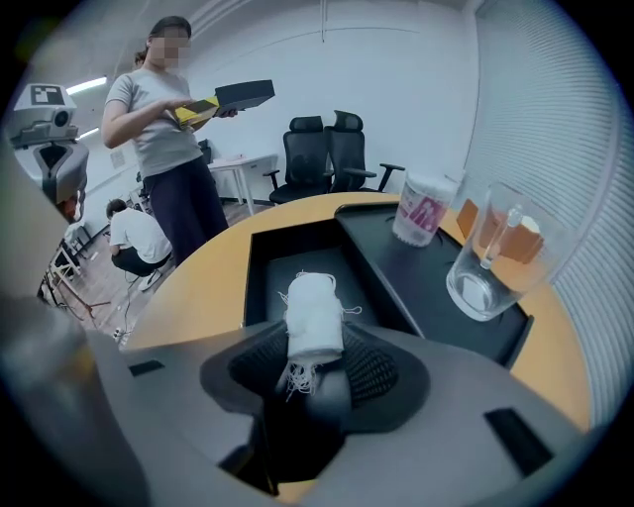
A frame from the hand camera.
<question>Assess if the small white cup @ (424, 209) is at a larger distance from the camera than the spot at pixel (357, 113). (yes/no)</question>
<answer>No.</answer>
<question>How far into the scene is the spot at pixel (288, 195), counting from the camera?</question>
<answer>Roughly 125.6 centimetres.</answer>
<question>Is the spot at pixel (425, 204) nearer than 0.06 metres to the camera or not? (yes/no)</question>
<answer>No.</answer>
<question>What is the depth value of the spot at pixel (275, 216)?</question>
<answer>Roughly 35.2 centimetres.</answer>
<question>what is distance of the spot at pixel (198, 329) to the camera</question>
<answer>Roughly 14.3 centimetres.</answer>
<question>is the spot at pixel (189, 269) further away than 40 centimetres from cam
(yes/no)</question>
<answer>No.</answer>
